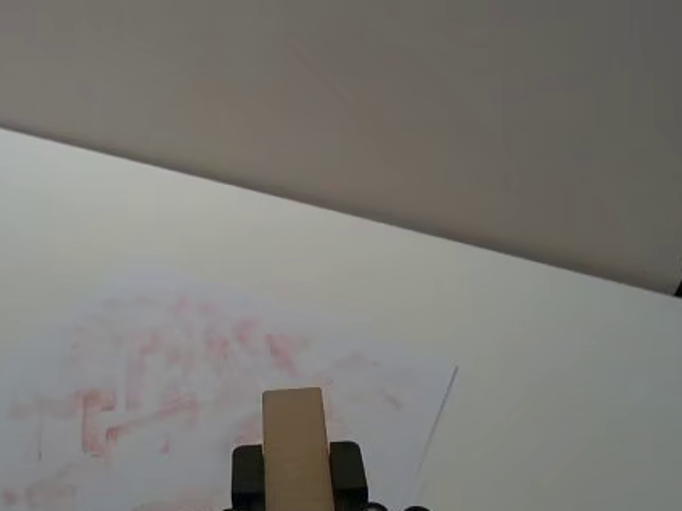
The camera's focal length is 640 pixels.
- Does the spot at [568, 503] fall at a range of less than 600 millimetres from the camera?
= Yes
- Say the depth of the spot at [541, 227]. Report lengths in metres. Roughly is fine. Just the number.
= 0.43
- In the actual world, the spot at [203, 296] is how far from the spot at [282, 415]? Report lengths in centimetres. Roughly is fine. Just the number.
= 20
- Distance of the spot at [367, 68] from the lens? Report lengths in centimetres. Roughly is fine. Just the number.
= 42
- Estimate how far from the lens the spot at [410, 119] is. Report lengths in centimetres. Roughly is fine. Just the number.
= 43
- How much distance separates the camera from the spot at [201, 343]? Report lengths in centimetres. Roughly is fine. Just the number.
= 33
